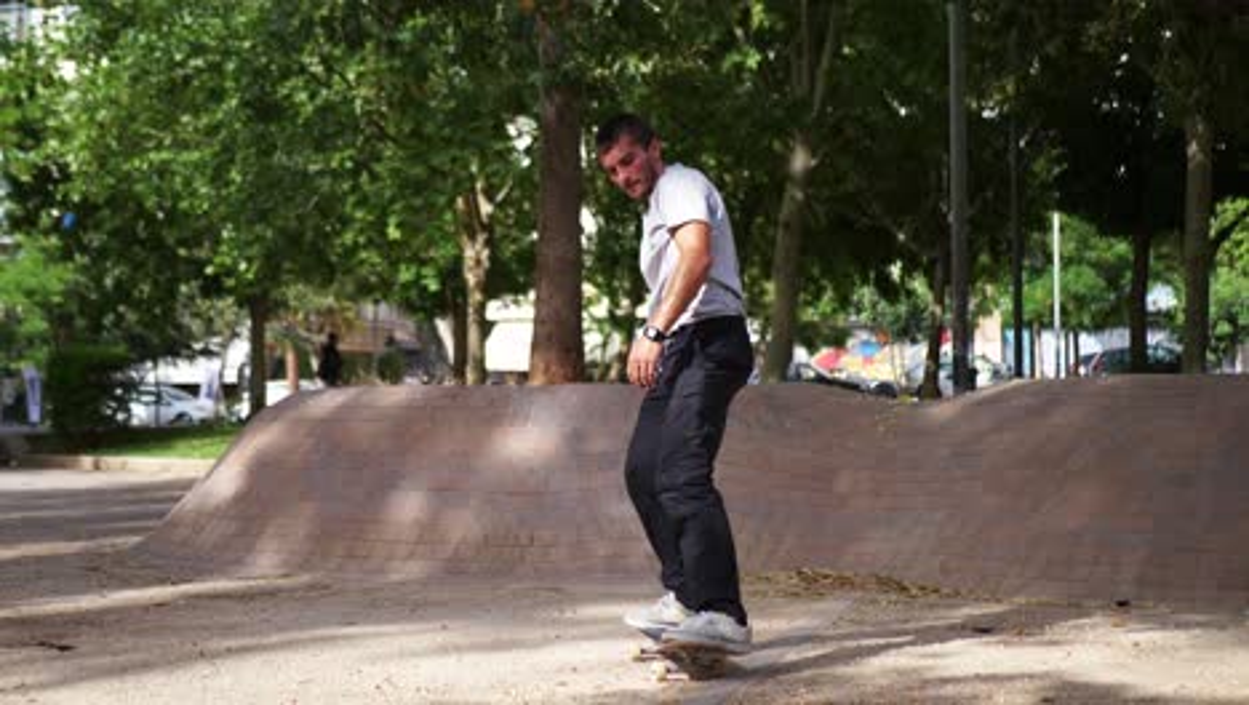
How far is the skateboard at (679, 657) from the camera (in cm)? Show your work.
Opposite edges: (634, 651), (723, 674)
True size ≈ 26.5 cm
Size in pixels = √((723 - 634)² + (674 - 651)²) = 92 px
Focal length ≈ 2060 px
Depth = focal length × true size / size in pixels = 2060 × 26.5 / 92 = 593.4 cm
